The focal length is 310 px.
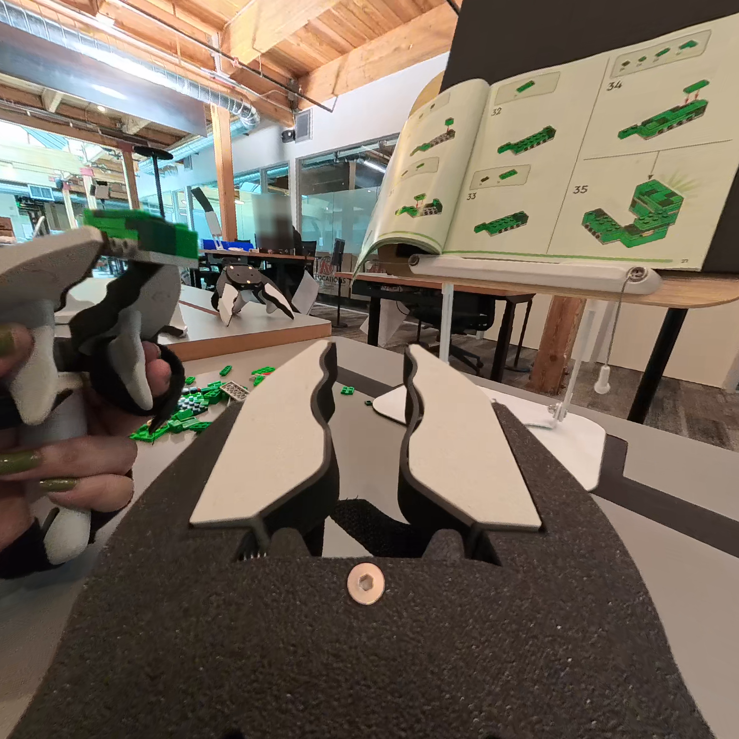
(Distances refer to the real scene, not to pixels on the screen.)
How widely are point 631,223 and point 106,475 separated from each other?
0.373 m

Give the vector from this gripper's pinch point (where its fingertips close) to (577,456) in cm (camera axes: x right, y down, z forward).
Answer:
(19.3, 9.0, 14.4)

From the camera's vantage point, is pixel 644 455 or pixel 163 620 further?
pixel 644 455

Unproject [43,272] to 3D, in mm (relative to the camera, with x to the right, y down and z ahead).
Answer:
(-113, -34, 108)

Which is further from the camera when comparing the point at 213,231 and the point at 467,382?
the point at 213,231

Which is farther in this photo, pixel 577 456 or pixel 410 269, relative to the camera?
pixel 410 269

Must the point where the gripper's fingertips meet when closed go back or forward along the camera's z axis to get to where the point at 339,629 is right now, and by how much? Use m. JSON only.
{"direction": "back", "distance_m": 0.099}

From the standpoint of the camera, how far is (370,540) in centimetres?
19.0

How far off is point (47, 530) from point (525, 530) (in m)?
0.194

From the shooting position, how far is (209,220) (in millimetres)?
3226

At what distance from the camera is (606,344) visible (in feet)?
10.021

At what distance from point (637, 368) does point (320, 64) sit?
5.676 meters

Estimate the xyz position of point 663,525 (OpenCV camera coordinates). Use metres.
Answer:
(0.208, 0.111, 0.219)

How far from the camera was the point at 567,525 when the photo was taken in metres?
0.062

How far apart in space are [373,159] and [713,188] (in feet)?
16.850

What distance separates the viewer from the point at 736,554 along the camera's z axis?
19.9 centimetres

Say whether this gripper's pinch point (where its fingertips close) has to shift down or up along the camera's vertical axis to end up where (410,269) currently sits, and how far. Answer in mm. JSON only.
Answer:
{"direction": "up", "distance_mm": 103}

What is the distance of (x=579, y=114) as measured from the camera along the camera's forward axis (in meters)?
0.262

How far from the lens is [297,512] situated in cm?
6.7

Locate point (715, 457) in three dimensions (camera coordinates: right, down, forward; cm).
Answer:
(34.6, 8.8, 31.0)

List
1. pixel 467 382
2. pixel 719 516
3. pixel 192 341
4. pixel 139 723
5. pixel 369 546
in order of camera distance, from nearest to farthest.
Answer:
pixel 139 723 → pixel 467 382 → pixel 369 546 → pixel 719 516 → pixel 192 341

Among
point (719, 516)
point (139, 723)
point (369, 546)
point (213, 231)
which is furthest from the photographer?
point (213, 231)

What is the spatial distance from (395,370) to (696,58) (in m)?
0.405

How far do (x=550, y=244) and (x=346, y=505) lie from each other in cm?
26.9

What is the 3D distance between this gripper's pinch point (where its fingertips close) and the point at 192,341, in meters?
0.429

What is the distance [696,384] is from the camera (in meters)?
2.698

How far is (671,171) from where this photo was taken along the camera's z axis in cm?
22.4
